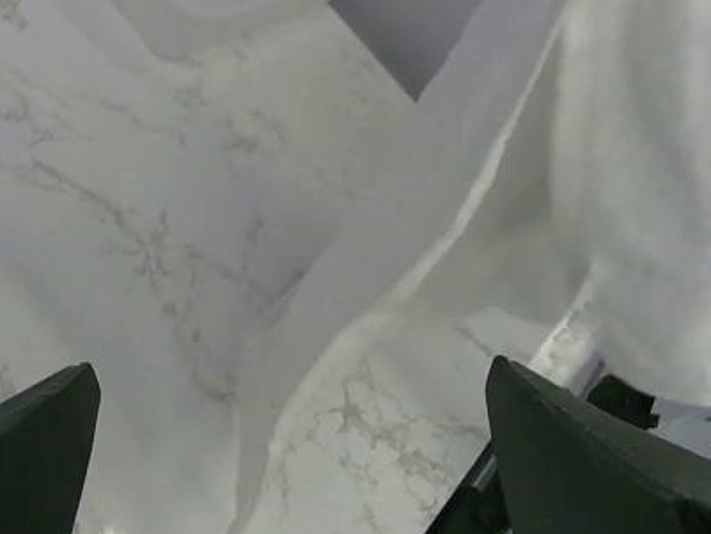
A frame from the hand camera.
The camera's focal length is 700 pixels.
1. How far is pixel (x=195, y=474) from me, looking through this camera (mm)? Answer in JSON.
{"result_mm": 506}
2. How far is pixel (x=486, y=495) from me, looking through this camera (mm)? Answer in JSON.
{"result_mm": 635}
3. How far is pixel (x=169, y=153) from me, looking through this camera (mm)? Answer in JSON.
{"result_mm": 624}
4. How far is pixel (x=499, y=401) from me, looking through this camera (mm)? Answer in JSON.
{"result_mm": 142}
